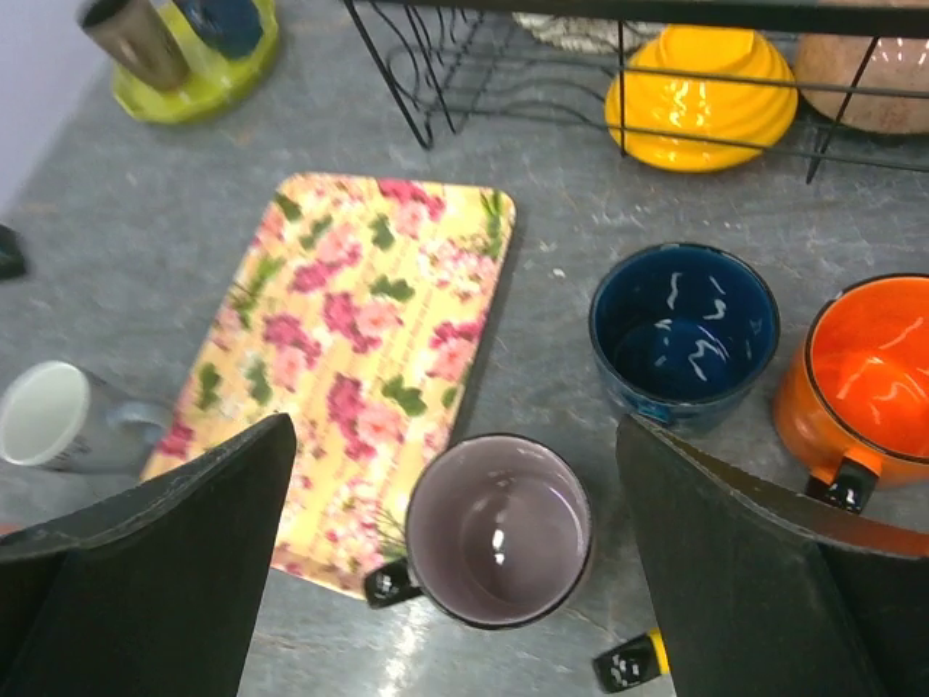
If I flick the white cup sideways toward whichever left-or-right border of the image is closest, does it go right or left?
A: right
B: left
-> B
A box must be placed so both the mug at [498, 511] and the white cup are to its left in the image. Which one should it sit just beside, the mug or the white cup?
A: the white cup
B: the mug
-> B
